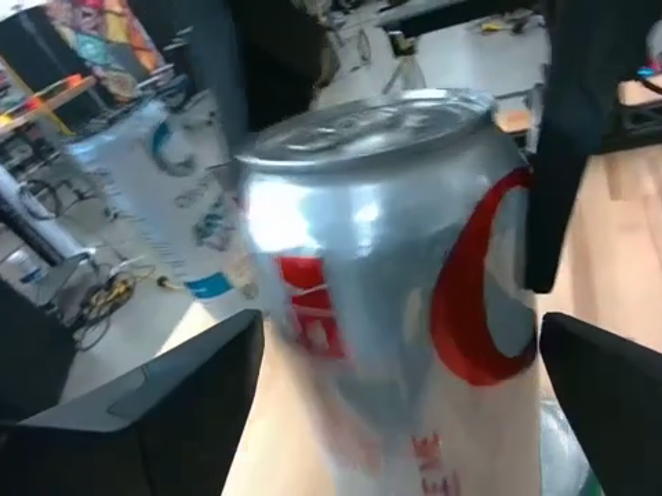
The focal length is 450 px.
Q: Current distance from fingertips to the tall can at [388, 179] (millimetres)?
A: 48 millimetres.
